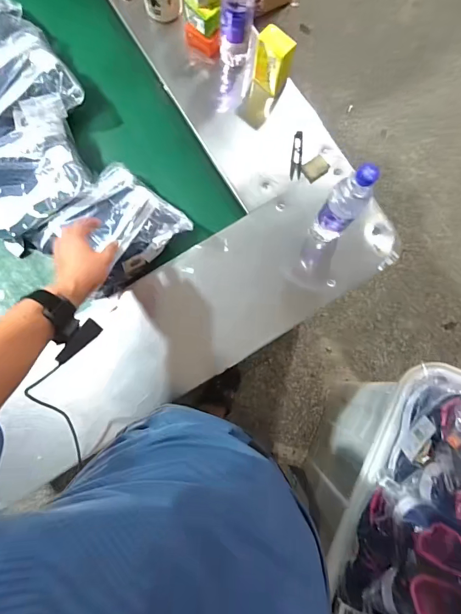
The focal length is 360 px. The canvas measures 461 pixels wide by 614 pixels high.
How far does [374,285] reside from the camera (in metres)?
1.43

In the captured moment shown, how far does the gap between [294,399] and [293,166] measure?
920 mm

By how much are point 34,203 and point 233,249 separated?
1.275 feet

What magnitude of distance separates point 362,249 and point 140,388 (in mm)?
524

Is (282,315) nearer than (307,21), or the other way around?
(282,315)

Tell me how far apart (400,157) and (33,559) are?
5.703 ft

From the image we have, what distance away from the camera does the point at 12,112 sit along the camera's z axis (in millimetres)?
702

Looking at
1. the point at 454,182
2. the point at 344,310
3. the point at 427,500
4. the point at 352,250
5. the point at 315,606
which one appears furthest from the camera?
the point at 454,182

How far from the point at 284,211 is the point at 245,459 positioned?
0.50m

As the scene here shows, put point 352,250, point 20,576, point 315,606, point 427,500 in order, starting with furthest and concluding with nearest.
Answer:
point 352,250, point 427,500, point 315,606, point 20,576

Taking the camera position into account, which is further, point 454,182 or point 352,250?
point 454,182

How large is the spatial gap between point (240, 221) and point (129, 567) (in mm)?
641

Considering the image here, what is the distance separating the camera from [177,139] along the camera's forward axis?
2.563 ft

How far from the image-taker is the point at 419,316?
1.45 metres

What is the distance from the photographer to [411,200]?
1.43 meters

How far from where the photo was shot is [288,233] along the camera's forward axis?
2.451 feet

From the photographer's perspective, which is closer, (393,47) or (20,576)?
(20,576)

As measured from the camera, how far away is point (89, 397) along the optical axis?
0.68m

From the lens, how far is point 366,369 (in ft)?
4.69

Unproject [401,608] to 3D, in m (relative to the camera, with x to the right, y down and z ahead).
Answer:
(0.273, 0.482, 0.578)

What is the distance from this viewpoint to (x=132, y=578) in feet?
0.63

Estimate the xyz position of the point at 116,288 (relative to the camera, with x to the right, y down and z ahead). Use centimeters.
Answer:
(-22.3, -3.6, 70.9)

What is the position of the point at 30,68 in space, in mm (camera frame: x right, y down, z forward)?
(-383, -458, 693)
